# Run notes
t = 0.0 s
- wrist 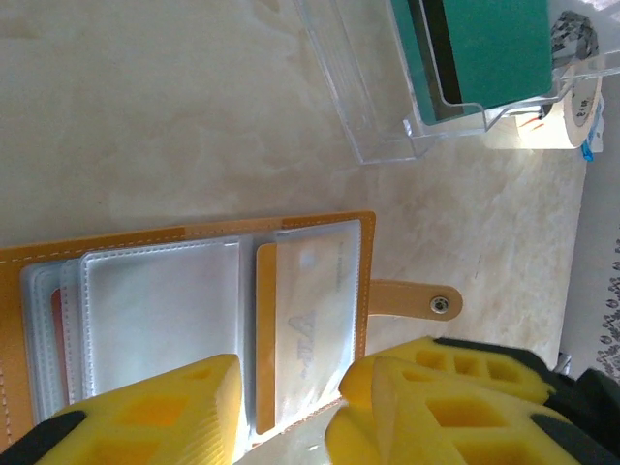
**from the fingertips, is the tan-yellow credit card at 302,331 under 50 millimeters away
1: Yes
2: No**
2

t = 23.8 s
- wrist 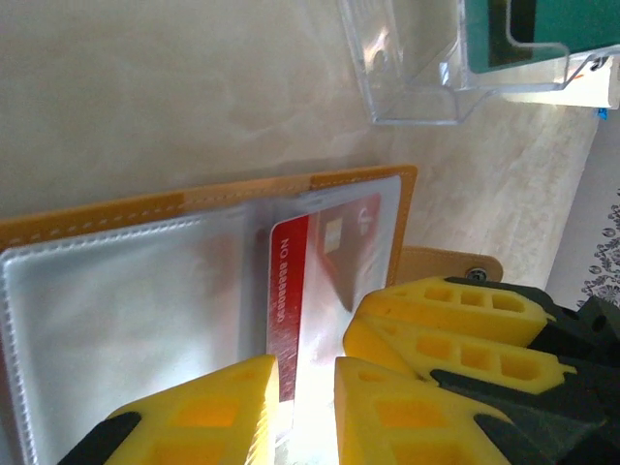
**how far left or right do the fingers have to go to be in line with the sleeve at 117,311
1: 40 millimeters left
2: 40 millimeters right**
1

